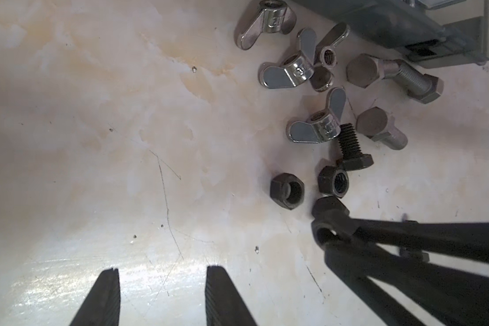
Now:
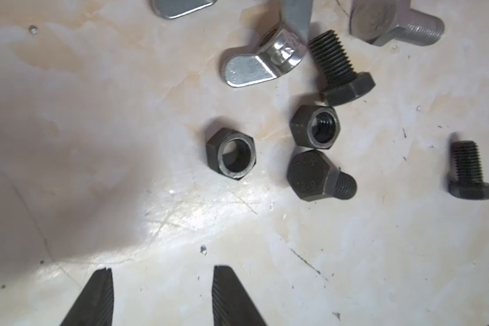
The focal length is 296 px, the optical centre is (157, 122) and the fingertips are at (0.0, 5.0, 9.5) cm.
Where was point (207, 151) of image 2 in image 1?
[272, 181]
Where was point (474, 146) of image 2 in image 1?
[416, 224]
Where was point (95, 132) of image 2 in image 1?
[212, 144]
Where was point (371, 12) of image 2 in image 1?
[372, 119]
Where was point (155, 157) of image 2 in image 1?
[241, 173]
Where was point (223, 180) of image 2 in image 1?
[276, 203]
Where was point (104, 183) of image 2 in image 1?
[209, 181]
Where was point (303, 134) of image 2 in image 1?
[328, 183]
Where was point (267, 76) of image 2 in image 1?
[313, 140]
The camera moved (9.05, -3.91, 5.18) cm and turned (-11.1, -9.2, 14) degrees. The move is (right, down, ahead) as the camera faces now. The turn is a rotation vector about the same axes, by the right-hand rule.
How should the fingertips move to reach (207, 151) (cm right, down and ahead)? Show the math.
Match in image 1: (272, 181)
Lens distortion: small
Without the rotation = (272, 181) rotated by (11.1, 9.2, -14) degrees = (334, 88)
Disparity in x = 334 - 207 = 127 px
Pixels from centre = 334 - 157 = 177 px
Depth = (focal length * move right - pixels from centre * move ahead) / disparity = (296 * 9.05 - 177 * 5.18) / 127 = (2678.8 - 916.86) / 127 = 1761.94 / 127 = 13.9 cm
Right of the camera = (x - centre x) * depth / focal length = (207 - 157) * 13.9 / 296 = 2.3 cm
Down from the camera = (y - centre y) * depth / focal length = (151 - 122) * 13.9 / 296 = 1.4 cm
From the fingertips = (right, down, depth) - fingertips = (2.3, 1.4, 13.9) - (0.0, 5.0, 9.5) = (2.3, -3.6, 4.4) cm
Between the fingers? no
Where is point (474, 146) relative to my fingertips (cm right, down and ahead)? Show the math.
Match in image 1: (416, 224)
Lens distortion: small, but non-square pixels can throw off triangulation
Depth by eye ≈ 17.9 cm
Right of the camera = (x - centre x) * depth / focal length = (474 - 157) * 17.9 / 296 = 19.2 cm
Down from the camera = (y - centre y) * depth / focal length = (146 - 122) * 17.9 / 296 = 1.5 cm
From the fingertips = (right, down, depth) - fingertips = (19.2, 1.5, 17.9) - (0.0, 5.0, 9.5) = (19.2, -3.5, 8.4) cm
Between the fingers? no
